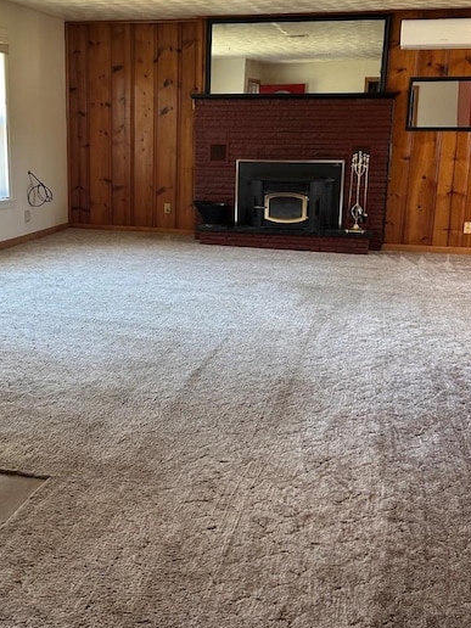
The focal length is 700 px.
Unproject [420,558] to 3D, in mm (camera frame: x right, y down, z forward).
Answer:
(511, 677, 2037)

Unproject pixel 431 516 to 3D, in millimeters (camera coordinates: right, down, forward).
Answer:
(600, 621, 2246)

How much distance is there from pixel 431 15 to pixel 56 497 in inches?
236

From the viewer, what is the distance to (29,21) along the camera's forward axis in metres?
6.61

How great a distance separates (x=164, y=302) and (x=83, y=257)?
1806 millimetres

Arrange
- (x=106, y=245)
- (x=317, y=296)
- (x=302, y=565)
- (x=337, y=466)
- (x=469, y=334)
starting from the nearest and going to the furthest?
(x=302, y=565) → (x=337, y=466) → (x=469, y=334) → (x=317, y=296) → (x=106, y=245)

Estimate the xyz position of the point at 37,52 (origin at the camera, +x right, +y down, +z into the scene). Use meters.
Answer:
(-2.02, -2.67, 6.81)

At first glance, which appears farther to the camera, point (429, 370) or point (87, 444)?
point (429, 370)

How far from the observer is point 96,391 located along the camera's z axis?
3.09m

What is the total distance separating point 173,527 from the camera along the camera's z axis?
2.11 m

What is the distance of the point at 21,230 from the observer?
6871 millimetres

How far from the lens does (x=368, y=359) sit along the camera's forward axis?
364cm

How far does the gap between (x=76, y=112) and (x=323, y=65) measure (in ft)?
9.12

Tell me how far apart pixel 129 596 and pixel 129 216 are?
20.8ft

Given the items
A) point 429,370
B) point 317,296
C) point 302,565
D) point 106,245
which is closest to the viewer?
point 302,565

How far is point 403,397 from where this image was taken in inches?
125

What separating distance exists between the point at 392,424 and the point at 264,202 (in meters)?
4.60

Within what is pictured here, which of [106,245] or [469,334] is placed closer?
[469,334]

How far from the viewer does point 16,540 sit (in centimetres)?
202

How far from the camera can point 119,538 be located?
204 centimetres

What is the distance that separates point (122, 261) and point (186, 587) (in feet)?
14.6

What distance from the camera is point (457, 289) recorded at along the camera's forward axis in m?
5.36

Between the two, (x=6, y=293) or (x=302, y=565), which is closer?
(x=302, y=565)
